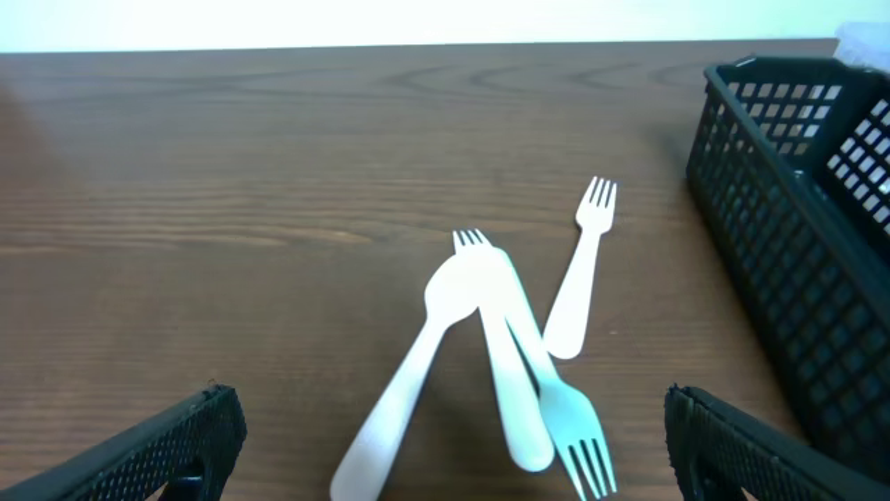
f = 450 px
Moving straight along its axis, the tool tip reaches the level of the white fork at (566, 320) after 0.151 meters.
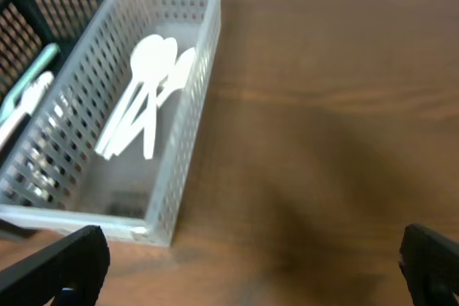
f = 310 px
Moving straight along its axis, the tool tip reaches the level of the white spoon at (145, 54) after 0.322 meters.
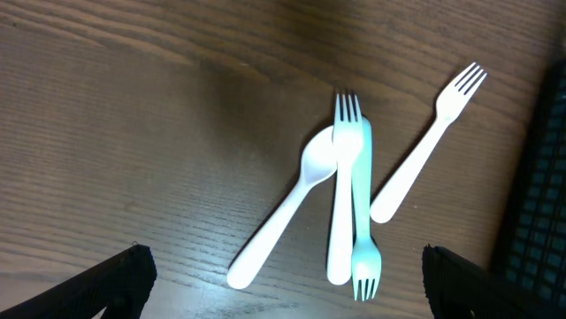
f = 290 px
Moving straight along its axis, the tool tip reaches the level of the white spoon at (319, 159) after 0.143 meters.
